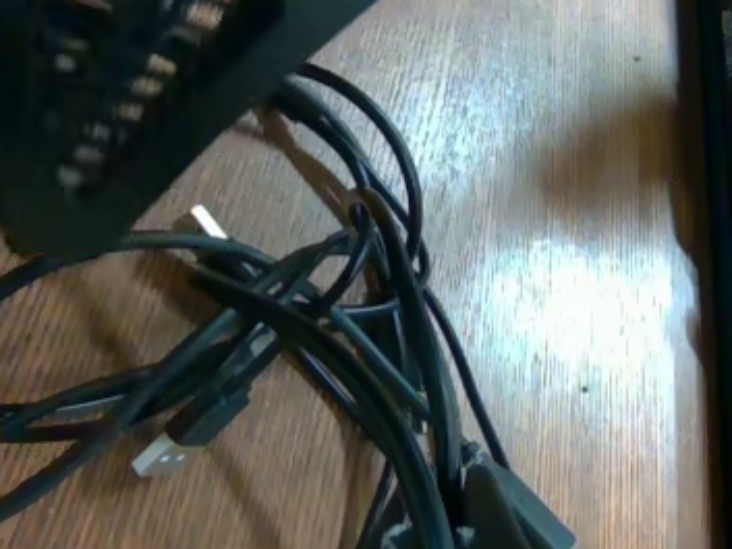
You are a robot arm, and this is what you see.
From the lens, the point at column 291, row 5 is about 10.7 cm away.
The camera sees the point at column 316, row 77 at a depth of 23.8 cm.
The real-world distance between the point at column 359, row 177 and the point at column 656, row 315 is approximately 13.7 cm.
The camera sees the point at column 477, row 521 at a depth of 7.4 cm.
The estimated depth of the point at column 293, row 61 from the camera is 11.4 cm.
